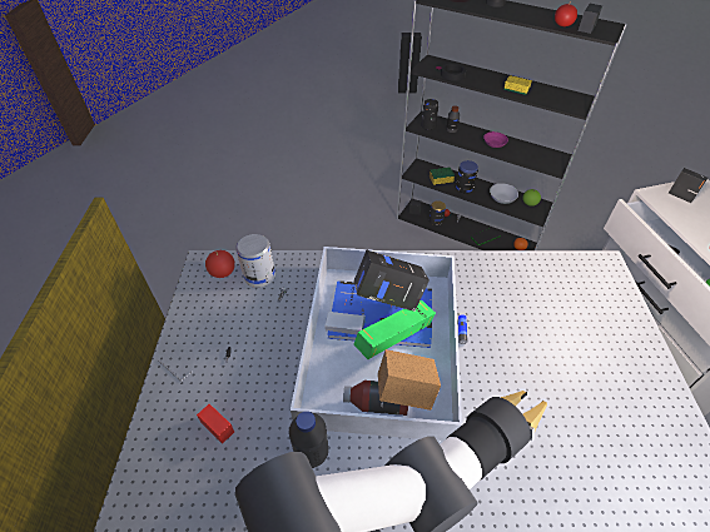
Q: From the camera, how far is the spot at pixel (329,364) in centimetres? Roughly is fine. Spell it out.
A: Ninety-eight centimetres.
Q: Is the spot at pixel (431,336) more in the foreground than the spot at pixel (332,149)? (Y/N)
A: Y.
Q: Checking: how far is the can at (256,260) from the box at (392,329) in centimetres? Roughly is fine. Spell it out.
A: Thirty-four centimetres.
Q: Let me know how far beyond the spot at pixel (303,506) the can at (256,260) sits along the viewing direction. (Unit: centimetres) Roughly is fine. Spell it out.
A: Fifty-three centimetres.
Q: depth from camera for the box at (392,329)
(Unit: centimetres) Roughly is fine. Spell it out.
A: Ninety-three centimetres.
